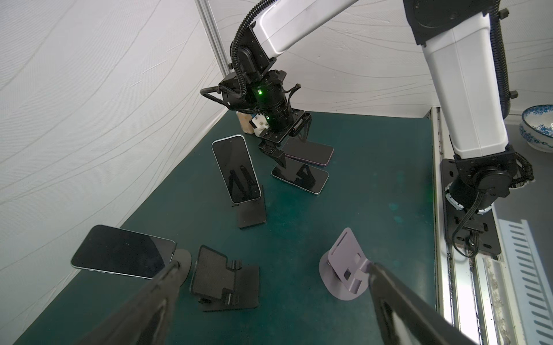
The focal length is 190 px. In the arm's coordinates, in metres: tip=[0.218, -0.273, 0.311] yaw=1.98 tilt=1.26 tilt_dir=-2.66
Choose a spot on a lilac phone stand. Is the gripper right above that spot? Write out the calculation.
Lilac phone stand: pixel (344, 262)
Spot straight below the gripper: (313, 341)
Gap right in the image: about 0.064 m
Gap up in the image: about 0.077 m
Image right, in the arm's axes = (cos(yaw), sin(yaw)) = (cos(1.98), sin(1.98)) = (-0.398, 0.917)
Image up, in the arm's axes = (-sin(yaw), cos(yaw)) = (-0.917, -0.398)
Move = gap right * image right + gap up * image up = 0.064 * (-0.398, 0.917) + 0.077 * (-0.917, -0.398) = (-0.096, 0.028) m
Target = tip + move = (0.218, -0.273) + (-0.096, 0.028) = (0.122, -0.245) m
Length of the move = sqrt((-0.096)^2 + 0.028^2) = 0.100 m
Lined up (within 0.02 m)? 0.100 >= 0.02, so no
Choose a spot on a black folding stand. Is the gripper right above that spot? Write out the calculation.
Black folding stand: pixel (225, 284)
Spot straight below the gripper: (313, 341)
Gap right in the image: about -0.136 m
Gap up in the image: about 0.070 m
Image right, in the arm's axes = (cos(yaw), sin(yaw)) = (cos(1.98), sin(1.98)) = (-0.398, 0.917)
Image up, in the arm's axes = (-sin(yaw), cos(yaw)) = (-0.917, -0.398)
Move = gap right * image right + gap up * image up = -0.136 * (-0.398, 0.917) + 0.070 * (-0.917, -0.398) = (-0.010, -0.153) m
Target = tip + move = (0.218, -0.273) + (-0.010, -0.153) = (0.208, -0.426) m
Length of the move = sqrt((-0.010)^2 + (-0.153)^2) = 0.153 m
Lined up (within 0.02 m)? 0.153 >= 0.02, so no
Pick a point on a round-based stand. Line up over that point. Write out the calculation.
Round-based stand: pixel (340, 292)
Spot straight below the gripper: (313, 341)
Gap right in the image: about 0.056 m
Gap up in the image: about 0.059 m
Image right, in the arm's axes = (cos(yaw), sin(yaw)) = (cos(1.98), sin(1.98)) = (-0.398, 0.917)
Image up, in the arm's axes = (-sin(yaw), cos(yaw)) = (-0.917, -0.398)
Move = gap right * image right + gap up * image up = 0.056 * (-0.398, 0.917) + 0.059 * (-0.917, -0.398) = (-0.076, 0.028) m
Target = tip + move = (0.218, -0.273) + (-0.076, 0.028) = (0.142, -0.245) m
Length of the move = sqrt((-0.076)^2 + 0.028^2) = 0.081 m
Lined up already (within 0.02 m)? 0.081 >= 0.02, so no
